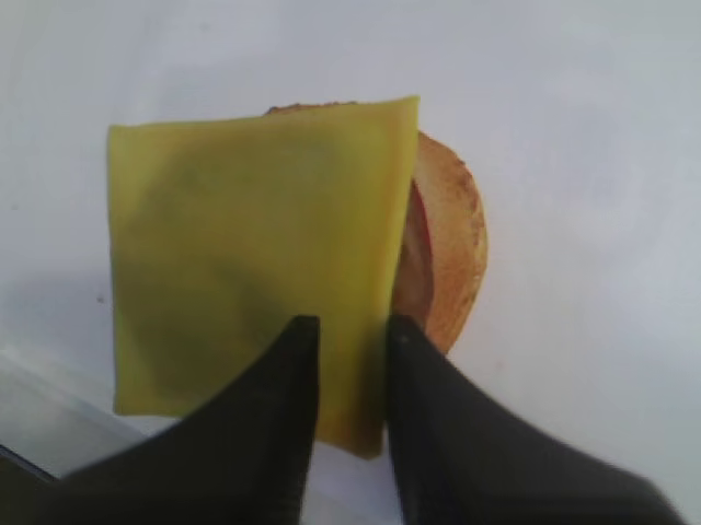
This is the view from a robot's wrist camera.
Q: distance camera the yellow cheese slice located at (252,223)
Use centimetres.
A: The yellow cheese slice located at (252,223) sits about 13.3 cm away.
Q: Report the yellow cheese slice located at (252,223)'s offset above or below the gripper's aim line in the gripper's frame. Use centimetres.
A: Move 2.5 cm up.
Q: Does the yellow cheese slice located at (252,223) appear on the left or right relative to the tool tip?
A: I'm going with left.
